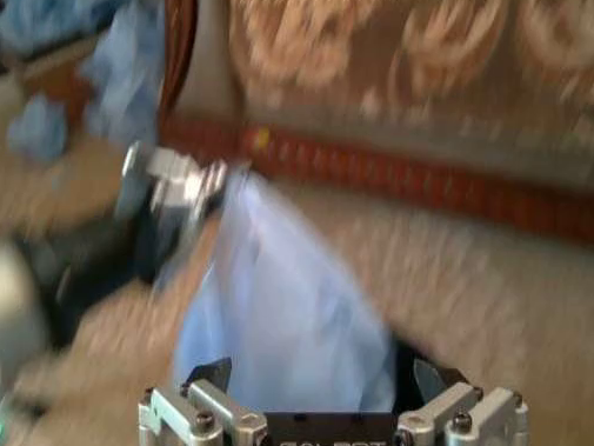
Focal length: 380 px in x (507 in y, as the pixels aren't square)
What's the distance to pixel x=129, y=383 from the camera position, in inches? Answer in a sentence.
The range from the camera to pixel x=129, y=383 is 27.5 in.
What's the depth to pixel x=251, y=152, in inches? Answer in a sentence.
Pixel x=251, y=152 lies at roughly 35.5 in from the camera.
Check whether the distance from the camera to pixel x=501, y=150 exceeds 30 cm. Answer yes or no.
yes
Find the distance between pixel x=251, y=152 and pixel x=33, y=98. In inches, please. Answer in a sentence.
A straight line from pixel x=251, y=152 to pixel x=33, y=98 would be 31.0 in long.
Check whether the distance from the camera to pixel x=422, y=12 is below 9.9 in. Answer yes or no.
no
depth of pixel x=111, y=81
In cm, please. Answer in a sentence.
The depth of pixel x=111, y=81 is 110.8 cm.
